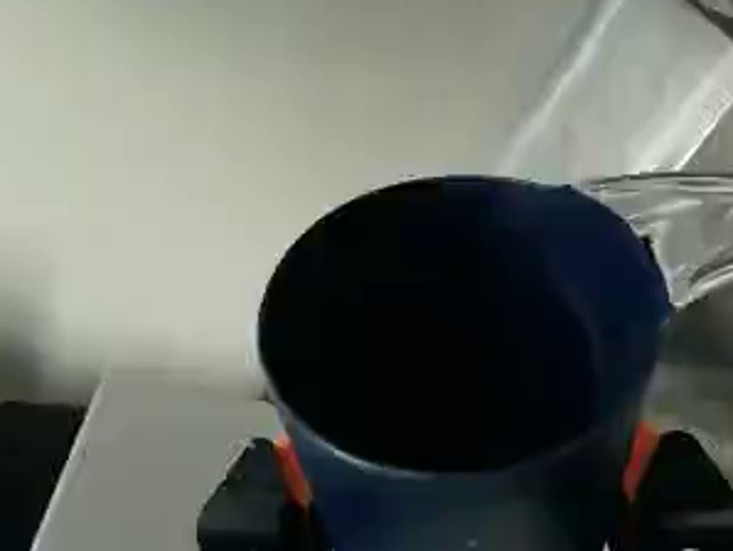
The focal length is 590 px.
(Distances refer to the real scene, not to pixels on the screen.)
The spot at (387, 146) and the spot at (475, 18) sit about 11.6 cm from each other.
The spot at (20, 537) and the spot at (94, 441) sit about 7.8 cm from each other.
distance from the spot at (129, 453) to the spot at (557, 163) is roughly 40.7 cm
